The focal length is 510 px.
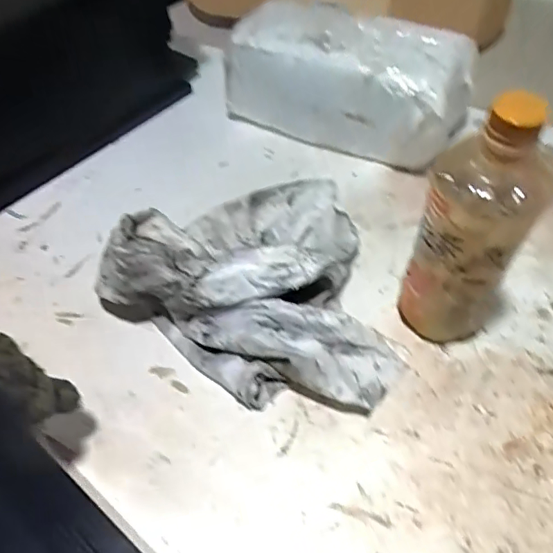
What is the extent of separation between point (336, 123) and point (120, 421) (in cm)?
35.2

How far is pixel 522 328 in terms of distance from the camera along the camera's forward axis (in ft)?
1.427

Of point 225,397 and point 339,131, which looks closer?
point 225,397

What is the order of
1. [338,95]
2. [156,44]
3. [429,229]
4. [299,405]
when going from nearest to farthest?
[429,229], [299,405], [338,95], [156,44]

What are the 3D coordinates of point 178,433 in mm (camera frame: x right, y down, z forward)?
(-73, 117, 378)

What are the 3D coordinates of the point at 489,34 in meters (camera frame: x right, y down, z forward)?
(0.275, -0.312, 0.691)

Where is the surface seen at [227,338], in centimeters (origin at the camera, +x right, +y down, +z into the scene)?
(-3.8, 4.8, 39.3)

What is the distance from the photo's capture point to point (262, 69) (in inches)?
20.64

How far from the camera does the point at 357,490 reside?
1.150ft

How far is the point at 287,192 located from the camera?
477 millimetres

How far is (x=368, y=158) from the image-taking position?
548mm

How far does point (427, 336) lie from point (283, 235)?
148mm

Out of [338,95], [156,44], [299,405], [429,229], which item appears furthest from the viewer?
[156,44]

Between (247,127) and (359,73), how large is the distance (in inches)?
6.94

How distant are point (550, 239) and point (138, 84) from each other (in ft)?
1.472

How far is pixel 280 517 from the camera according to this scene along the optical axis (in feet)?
1.118

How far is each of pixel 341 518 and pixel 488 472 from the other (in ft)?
0.360

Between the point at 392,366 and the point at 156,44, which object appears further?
the point at 156,44

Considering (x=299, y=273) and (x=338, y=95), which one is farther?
(x=338, y=95)

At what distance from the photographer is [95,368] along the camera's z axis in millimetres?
418

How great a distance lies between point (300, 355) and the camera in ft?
1.243

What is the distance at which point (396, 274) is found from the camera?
464 millimetres

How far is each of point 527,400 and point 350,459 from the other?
0.477 ft
